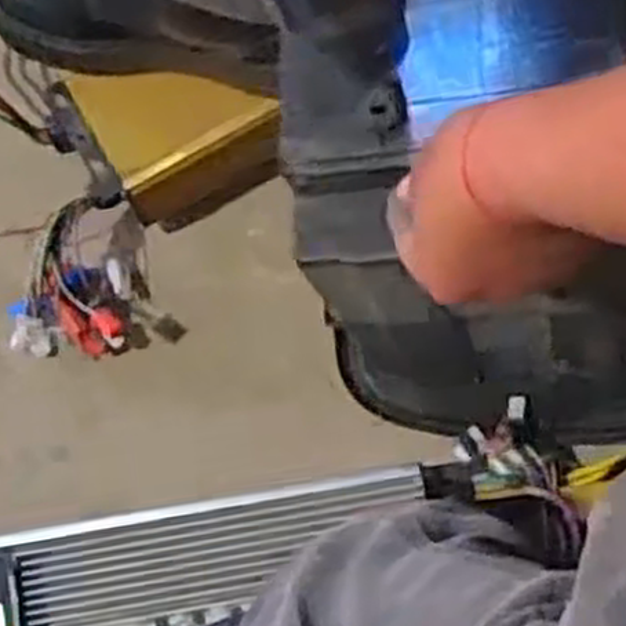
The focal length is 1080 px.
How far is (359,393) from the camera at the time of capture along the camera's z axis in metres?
0.781

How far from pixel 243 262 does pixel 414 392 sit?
0.161m

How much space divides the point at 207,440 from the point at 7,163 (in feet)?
0.907

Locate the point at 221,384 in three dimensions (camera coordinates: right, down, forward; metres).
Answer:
(-0.067, 0.052, 0.793)

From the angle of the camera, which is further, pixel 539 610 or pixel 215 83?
pixel 215 83

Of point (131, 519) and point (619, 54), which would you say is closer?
point (619, 54)

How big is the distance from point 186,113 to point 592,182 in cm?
47.2

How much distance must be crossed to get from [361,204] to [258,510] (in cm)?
26.1

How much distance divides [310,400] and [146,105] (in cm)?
24.3

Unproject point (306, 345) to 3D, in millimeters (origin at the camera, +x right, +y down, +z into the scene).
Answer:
(-5, 24, 803)

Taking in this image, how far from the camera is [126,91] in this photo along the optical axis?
0.774 m

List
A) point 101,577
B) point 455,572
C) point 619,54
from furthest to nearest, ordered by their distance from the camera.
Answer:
point 101,577 > point 619,54 > point 455,572

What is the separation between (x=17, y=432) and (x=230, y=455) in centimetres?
15.4

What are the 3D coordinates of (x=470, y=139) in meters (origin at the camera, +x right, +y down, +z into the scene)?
(0.057, -0.063, 0.397)

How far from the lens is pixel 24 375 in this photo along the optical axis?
0.784 metres

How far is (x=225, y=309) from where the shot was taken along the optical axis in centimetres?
80.9

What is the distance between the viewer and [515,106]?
391mm

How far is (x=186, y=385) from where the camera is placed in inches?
31.15

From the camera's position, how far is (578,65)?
51.0 centimetres

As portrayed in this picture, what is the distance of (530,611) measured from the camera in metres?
0.296

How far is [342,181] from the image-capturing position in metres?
0.522

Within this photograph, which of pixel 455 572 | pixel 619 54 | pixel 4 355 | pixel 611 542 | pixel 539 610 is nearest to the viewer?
pixel 611 542

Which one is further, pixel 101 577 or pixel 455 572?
pixel 101 577
